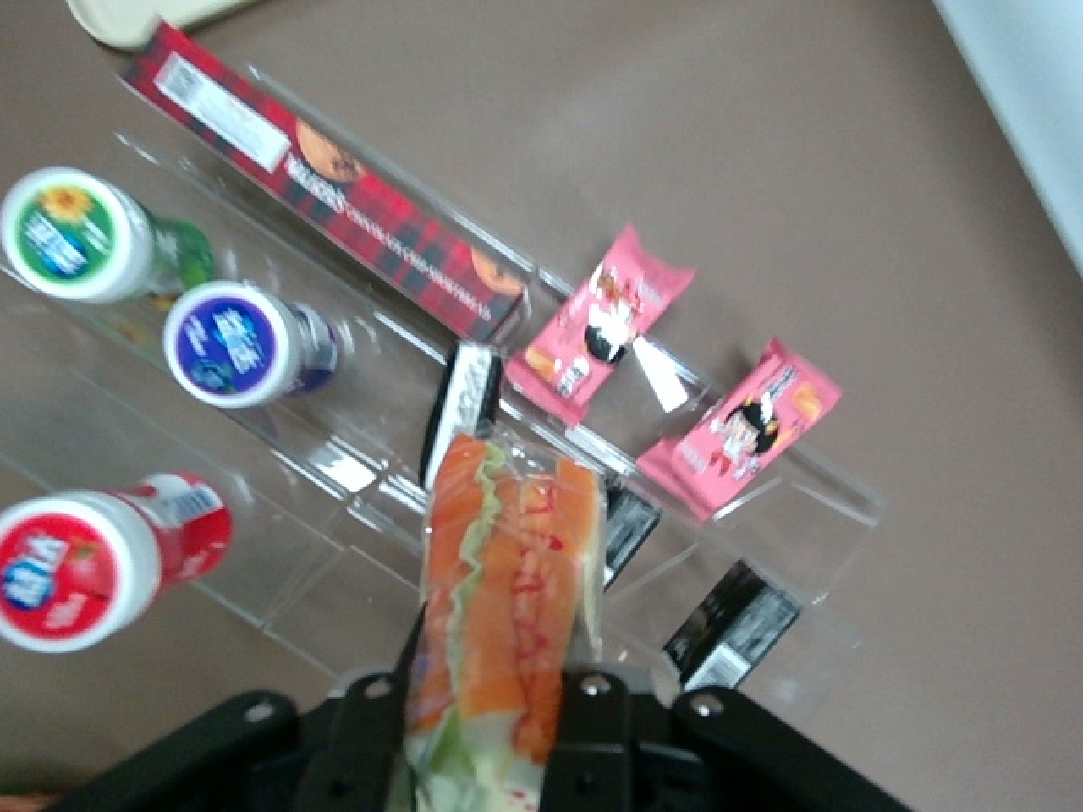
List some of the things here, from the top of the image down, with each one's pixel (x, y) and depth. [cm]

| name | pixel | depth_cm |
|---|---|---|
| red plaid cookie box | [359, 208] | 34.1 |
| pink snack packet | [560, 371] | 39.5 |
| pink snack packet | [786, 395] | 39.8 |
| clear plastic tray | [329, 565] | 45.7 |

